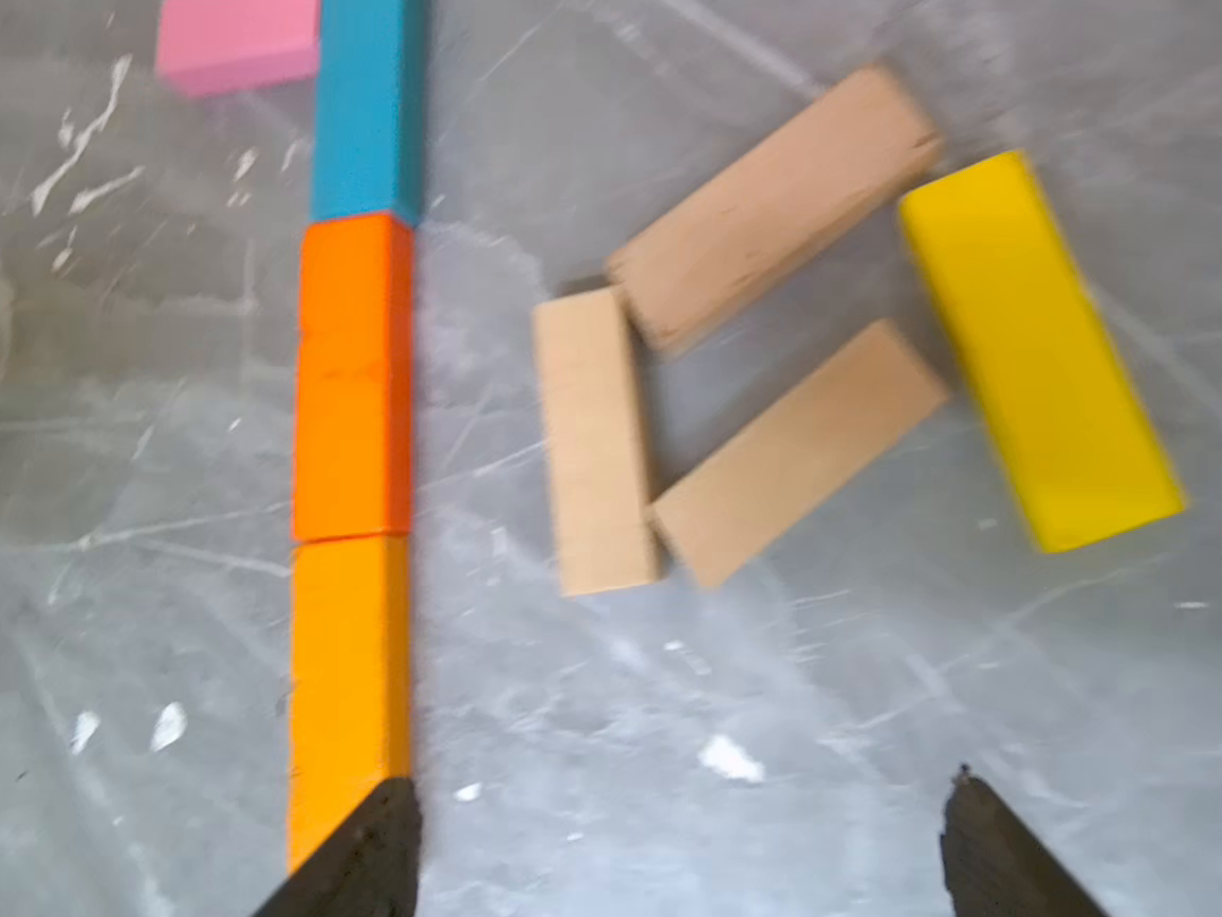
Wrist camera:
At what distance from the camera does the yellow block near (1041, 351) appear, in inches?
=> Approximately 6.8 in.
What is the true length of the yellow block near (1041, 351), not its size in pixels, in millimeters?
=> I'd say 91 mm.
